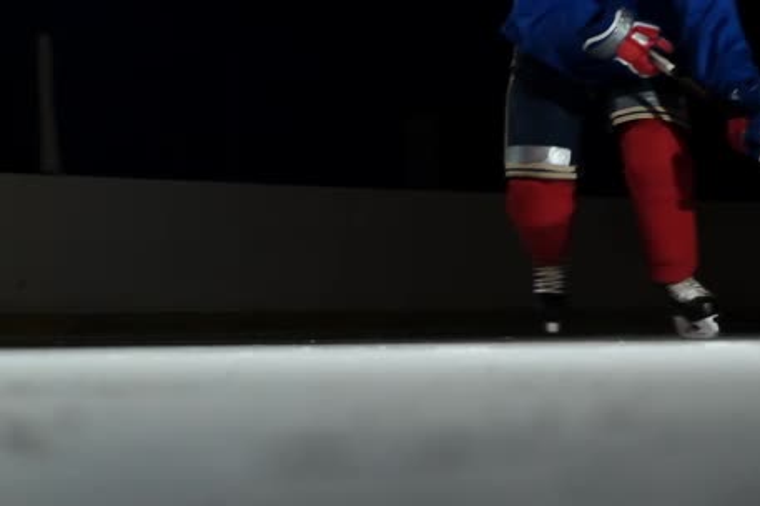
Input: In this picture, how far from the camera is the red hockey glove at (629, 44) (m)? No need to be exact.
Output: Around 4.1 m.
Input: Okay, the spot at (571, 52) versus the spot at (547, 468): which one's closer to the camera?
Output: The spot at (547, 468), I think.
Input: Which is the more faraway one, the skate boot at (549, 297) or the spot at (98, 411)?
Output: Farther: the skate boot at (549, 297)
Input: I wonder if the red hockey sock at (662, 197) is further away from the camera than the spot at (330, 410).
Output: yes
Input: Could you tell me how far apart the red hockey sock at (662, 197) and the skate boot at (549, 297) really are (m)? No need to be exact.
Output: About 0.5 m, straight-line.
